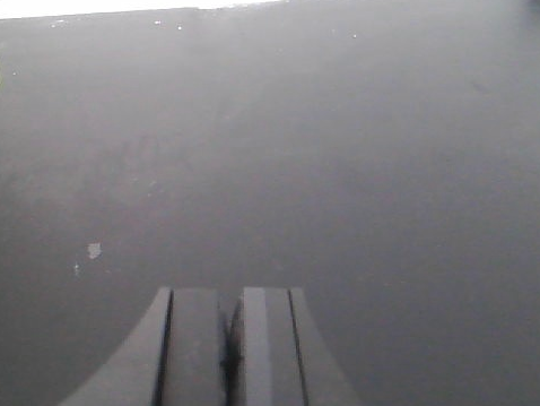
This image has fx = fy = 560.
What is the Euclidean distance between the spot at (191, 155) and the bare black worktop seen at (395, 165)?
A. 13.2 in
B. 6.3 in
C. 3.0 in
B. 6.3 in
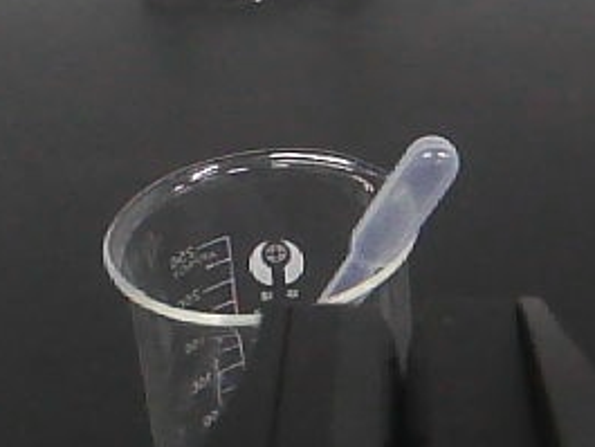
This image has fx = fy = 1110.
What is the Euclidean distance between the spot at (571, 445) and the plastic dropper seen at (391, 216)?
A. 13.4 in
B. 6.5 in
B. 6.5 in
